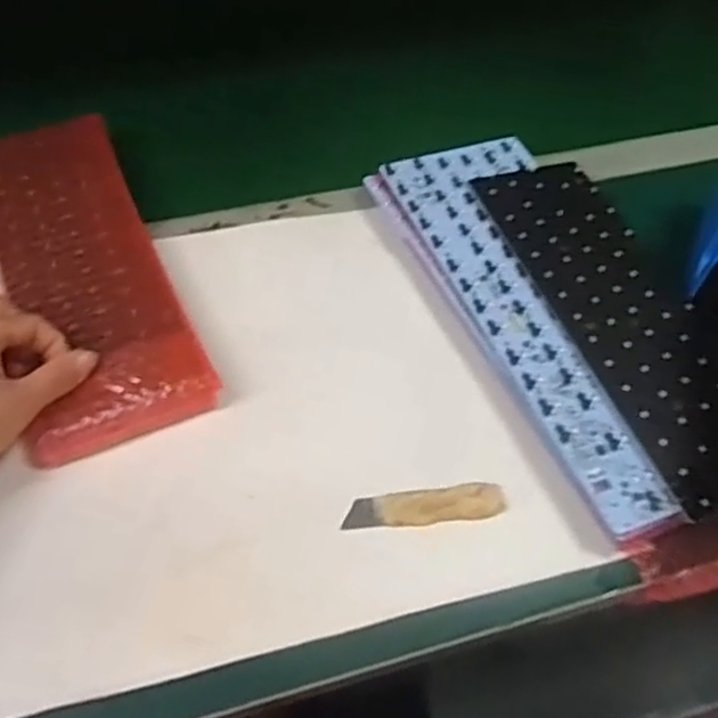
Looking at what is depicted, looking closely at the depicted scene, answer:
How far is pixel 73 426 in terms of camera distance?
1.397 ft

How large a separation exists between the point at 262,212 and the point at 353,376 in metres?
0.156

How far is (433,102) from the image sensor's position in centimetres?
90.8

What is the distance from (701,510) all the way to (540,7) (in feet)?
2.364

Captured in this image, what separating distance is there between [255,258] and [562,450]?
0.235m

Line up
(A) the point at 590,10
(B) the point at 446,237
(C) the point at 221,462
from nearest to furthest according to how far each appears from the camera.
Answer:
(C) the point at 221,462 < (B) the point at 446,237 < (A) the point at 590,10

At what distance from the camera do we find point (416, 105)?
89.9cm

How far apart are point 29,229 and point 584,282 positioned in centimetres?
37.9

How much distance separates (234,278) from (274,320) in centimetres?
4.1

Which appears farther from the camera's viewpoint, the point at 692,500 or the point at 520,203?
the point at 520,203

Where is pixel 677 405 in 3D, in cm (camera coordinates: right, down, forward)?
(18.5, 2.4, 46.0)

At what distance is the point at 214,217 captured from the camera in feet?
1.893

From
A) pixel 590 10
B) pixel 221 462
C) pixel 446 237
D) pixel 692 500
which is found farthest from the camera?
pixel 590 10

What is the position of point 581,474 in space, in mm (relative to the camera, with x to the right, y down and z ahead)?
(121, 60, 430)

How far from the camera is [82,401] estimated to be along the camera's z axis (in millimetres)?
438

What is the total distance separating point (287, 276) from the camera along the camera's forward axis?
0.520 meters

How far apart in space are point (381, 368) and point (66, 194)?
263mm

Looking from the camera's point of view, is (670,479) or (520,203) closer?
(670,479)

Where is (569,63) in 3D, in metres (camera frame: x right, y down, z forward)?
(0.266, -0.380, 0.954)

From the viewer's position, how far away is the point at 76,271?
49.3cm

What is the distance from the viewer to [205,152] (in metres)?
0.711

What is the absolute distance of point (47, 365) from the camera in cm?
42.5

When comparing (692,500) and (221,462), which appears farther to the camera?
(221,462)
